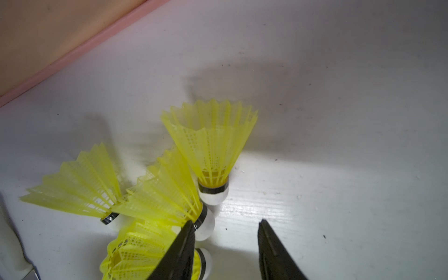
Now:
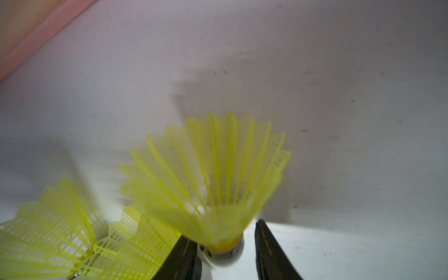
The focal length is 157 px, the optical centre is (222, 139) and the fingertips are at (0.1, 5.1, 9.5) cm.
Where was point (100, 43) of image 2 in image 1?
[141, 44]
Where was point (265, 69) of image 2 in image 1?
[253, 64]
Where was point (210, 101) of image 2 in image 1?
[214, 86]
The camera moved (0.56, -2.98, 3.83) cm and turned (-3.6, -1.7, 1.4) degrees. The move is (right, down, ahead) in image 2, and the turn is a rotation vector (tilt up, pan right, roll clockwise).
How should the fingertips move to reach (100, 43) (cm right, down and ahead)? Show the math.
Match in image 1: (141, 44)
Lens distortion: small
Without the rotation = (141, 44) rotated by (3.6, 1.7, -1.4) degrees = (141, 34)
Parallax in x = 141 − 100 = 41 px
Pixels from centre = 141 − 222 = -81 px
Depth = (focal length × move right − pixels from centre × move ahead) / parallax = (157 × 0.56 − (-81) × 3.83) / 41 = (87.92 − (-310.23)) / 41 = 398.15 / 41 = 9.7 cm
Right of the camera ≈ -7.6 cm
Down from the camera ≈ -5.5 cm
Offset = (right, down, depth) − fingertips = (-7.6, -5.5, 9.7) − (0.1, 5.1, 9.5) = (-7.7, -10.6, 0.2) cm
Between the fingers? no
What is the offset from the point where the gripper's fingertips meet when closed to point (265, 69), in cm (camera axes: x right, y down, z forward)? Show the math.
Match in image 1: (253, 64)
Lens distortion: small, but non-square pixels can throw off triangulation
Depth ≈ 7.9 cm
Right of the camera ≈ 2.2 cm
Down from the camera ≈ -3.3 cm
Offset = (right, down, depth) − fingertips = (2.2, -3.3, 7.9) − (0.1, 5.1, 9.5) = (2.1, -8.4, -1.6) cm
Between the fingers? no
